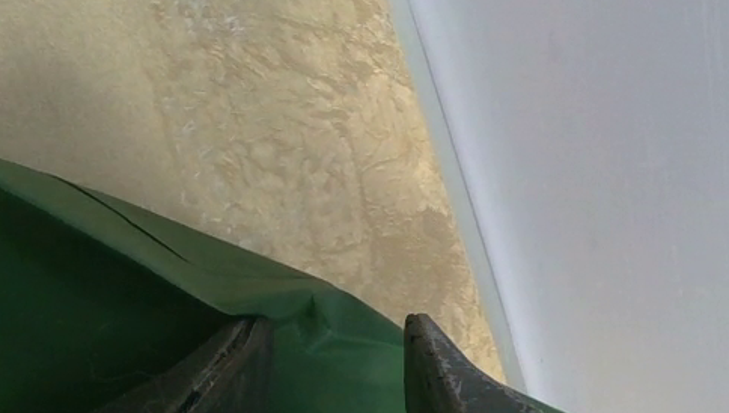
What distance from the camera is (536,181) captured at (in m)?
0.293

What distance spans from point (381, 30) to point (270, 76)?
0.055 m

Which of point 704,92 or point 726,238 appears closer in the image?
point 704,92

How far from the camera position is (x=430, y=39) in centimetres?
28.1

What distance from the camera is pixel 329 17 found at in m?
0.238

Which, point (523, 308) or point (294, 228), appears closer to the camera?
point (294, 228)

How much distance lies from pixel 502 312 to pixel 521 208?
6.4 cm

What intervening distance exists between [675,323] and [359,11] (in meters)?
0.189

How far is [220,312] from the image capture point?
0.498 ft

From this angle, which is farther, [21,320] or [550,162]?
[550,162]

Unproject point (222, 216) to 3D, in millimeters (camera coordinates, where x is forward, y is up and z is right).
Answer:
(219, -3, -48)

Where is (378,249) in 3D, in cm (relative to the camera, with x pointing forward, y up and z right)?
(27.1, -1.8, 0.6)

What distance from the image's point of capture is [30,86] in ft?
0.571

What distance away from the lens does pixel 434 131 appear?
28.9 centimetres

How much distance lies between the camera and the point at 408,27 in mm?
273

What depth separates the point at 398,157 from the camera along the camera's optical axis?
271 mm

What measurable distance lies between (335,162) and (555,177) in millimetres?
101

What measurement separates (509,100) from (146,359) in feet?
0.619

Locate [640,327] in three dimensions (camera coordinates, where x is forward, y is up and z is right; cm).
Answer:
(29.7, -5.6, 12.7)

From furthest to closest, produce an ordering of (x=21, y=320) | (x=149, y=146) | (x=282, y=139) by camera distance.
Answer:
(x=282, y=139)
(x=149, y=146)
(x=21, y=320)

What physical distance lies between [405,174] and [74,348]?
16.2 centimetres

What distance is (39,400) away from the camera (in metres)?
0.142

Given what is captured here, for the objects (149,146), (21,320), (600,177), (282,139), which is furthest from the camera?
(600,177)
